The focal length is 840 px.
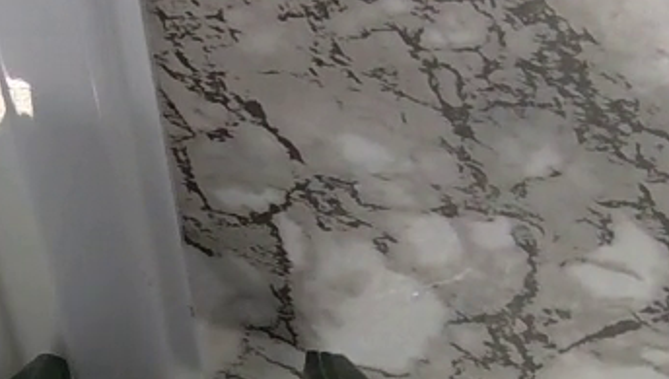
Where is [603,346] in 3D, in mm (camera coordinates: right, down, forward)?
(51, 30, 165)

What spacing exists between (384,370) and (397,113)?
0.167 feet

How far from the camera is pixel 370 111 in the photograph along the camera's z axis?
0.464 ft

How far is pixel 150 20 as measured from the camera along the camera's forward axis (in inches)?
5.14

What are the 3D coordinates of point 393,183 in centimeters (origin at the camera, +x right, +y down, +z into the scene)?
(1.0, -0.1, 14.7)

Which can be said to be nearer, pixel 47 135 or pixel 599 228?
pixel 47 135

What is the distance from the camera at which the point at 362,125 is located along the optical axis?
0.466 feet

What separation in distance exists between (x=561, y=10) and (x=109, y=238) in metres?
0.081

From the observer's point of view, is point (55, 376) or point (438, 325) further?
point (438, 325)

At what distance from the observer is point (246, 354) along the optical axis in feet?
0.512

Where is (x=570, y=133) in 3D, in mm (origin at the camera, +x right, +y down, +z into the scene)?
(39, -9, 148)

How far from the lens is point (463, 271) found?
0.509 ft

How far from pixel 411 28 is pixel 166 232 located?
2.06 inches

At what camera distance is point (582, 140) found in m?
0.148

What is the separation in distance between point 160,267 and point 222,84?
3.3 cm

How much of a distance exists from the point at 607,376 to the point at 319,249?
0.210ft

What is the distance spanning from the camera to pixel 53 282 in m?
0.138

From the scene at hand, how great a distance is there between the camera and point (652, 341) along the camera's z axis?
16.6 centimetres

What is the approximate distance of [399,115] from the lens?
5.60 inches

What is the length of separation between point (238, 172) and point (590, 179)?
0.198 feet
